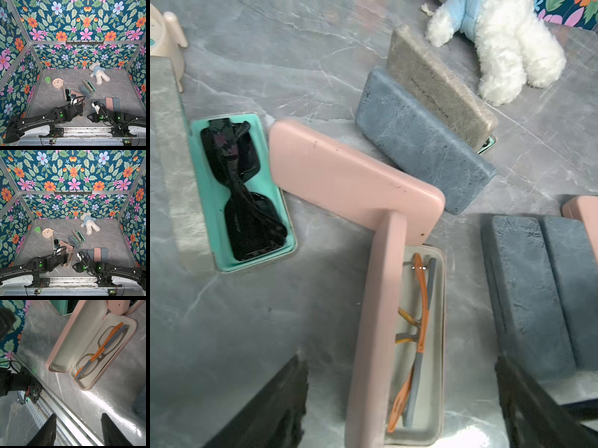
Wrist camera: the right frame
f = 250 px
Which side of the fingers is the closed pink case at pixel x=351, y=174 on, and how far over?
left: 5.0 cm
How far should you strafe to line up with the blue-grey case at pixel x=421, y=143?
right: 1.4 cm
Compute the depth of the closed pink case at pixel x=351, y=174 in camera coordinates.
22.0 cm
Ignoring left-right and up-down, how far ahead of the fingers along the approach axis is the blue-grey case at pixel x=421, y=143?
20.7 cm
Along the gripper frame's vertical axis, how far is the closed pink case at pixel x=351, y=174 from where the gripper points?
up: 2.6 cm
